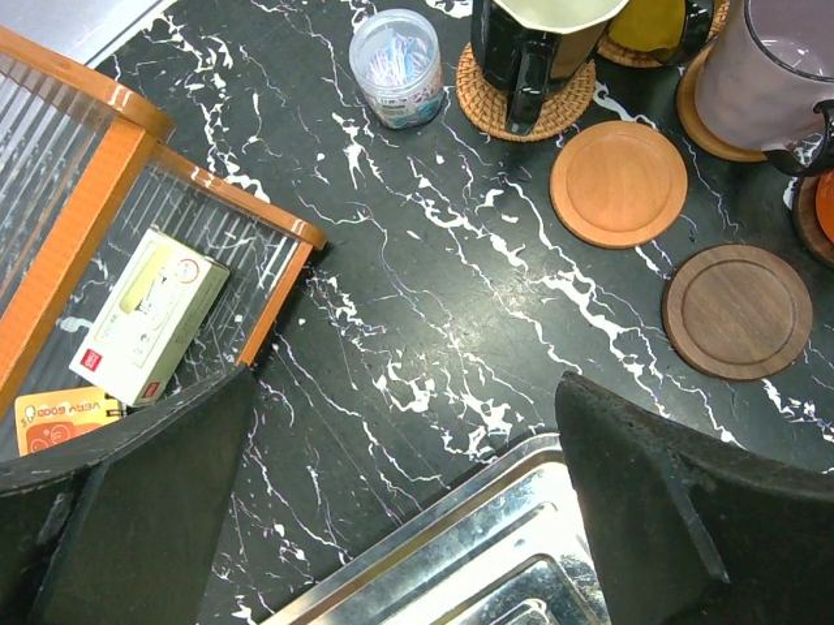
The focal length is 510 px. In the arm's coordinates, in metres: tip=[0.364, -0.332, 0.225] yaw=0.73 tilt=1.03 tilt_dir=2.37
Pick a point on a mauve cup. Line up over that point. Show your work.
Mauve cup: pixel (765, 83)
Going straight down, the gripper lands at: (439, 389)
Gap right in the picture ≈ 0.182 m
Gap up in the picture ≈ 0.163 m
Picture right, in the arm's axes = (cos(yaw), sin(yaw)) = (cos(0.73), sin(0.73)) = (0.745, 0.667)
Picture up, in the arm's axes = (-sin(yaw), cos(yaw)) = (-0.667, 0.745)
Move = gap right * picture right + gap up * picture up = 0.182 * (0.745, 0.667) + 0.163 * (-0.667, 0.745) = (0.027, 0.243) m
Target = tip + move = (0.364, -0.332) + (0.027, 0.243) = (0.391, -0.089) m
Distance to move = sqrt(0.027^2 + 0.243^2) = 0.244 m
Lined up to begin with (within 0.02 m)? 0.244 >= 0.02, so no
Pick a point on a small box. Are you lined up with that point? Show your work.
Small box: pixel (134, 345)
Going straight down, the gripper lands at: (439, 389)
Gap right in the picture ≈ -0.202 m
Gap up in the picture ≈ 0.028 m
Picture right, in the arm's axes = (cos(yaw), sin(yaw)) = (cos(0.73), sin(0.73)) = (0.745, 0.667)
Picture up, in the arm's axes = (-sin(yaw), cos(yaw)) = (-0.667, 0.745)
Move = gap right * picture right + gap up * picture up = -0.202 * (0.745, 0.667) + 0.028 * (-0.667, 0.745) = (-0.169, -0.114) m
Target = tip + move = (0.364, -0.332) + (-0.169, -0.114) = (0.195, -0.446) m
Distance to move = sqrt((-0.169)^2 + (-0.114)^2) = 0.204 m
Lined up (within 0.02 m)? 0.204 >= 0.02, so no
